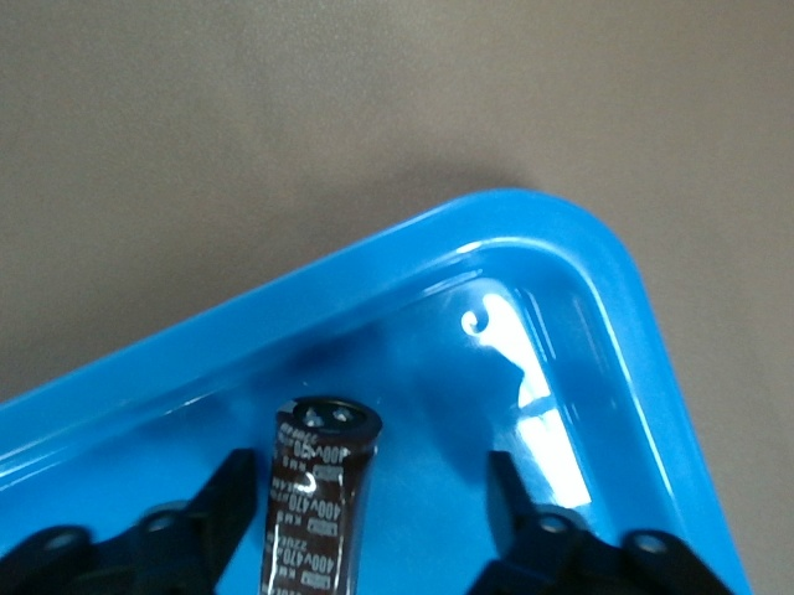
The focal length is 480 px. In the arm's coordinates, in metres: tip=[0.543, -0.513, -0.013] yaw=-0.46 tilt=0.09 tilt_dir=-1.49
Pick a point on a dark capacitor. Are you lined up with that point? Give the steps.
Dark capacitor: at (318, 490)
Where the gripper would land: (370, 484)
Gap right in the picture: about -0.012 m
Gap up in the picture: about 0.021 m
Picture right, in the arm's axes = (cos(yaw), sin(yaw)) = (cos(-0.46), sin(-0.46)) = (0.896, -0.444)
Picture up, in the arm's axes = (-sin(yaw), cos(yaw)) = (0.444, 0.896)
Move = gap right * picture right + gap up * picture up = -0.012 * (0.896, -0.444) + 0.021 * (0.444, 0.896) = (-0.001, 0.024) m
Goal = tip + move = (0.543, -0.513) + (-0.001, 0.024) = (0.542, -0.489) m
Length of the move = sqrt((-0.001)^2 + 0.024^2) = 0.024 m
Lined up (within 0.02 m)? 0.024 >= 0.02, so no
